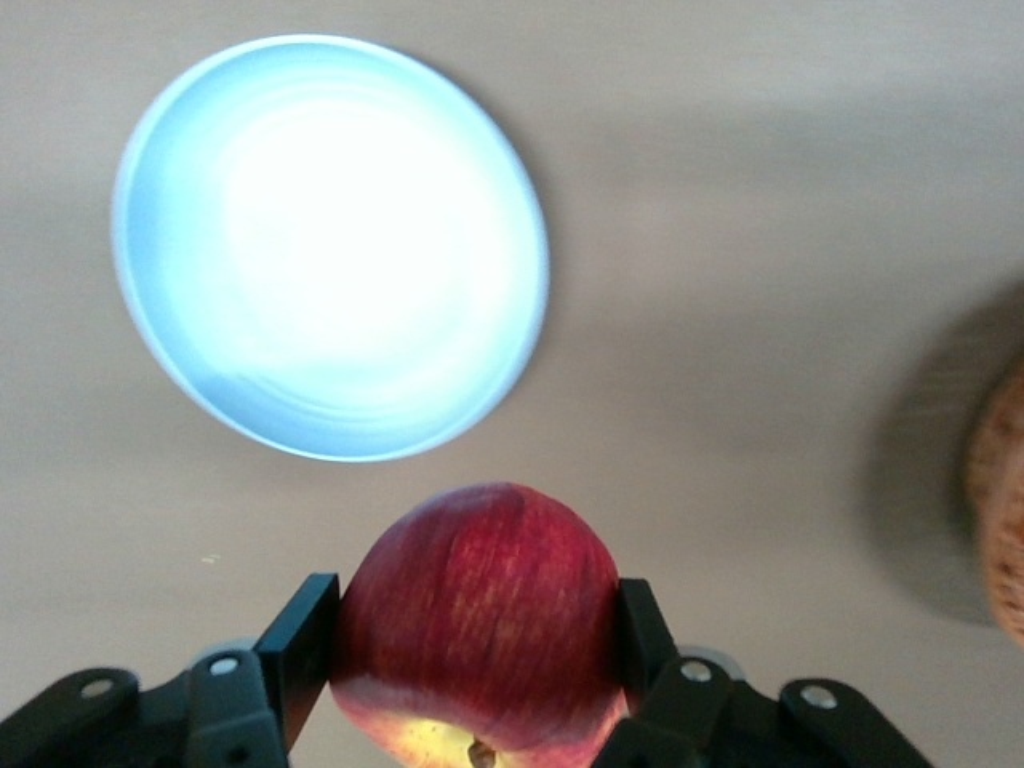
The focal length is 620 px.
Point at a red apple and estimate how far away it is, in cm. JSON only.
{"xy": [480, 616], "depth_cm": 12.4}
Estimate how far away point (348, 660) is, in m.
0.130
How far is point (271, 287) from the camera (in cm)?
31.1
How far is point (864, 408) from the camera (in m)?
0.345
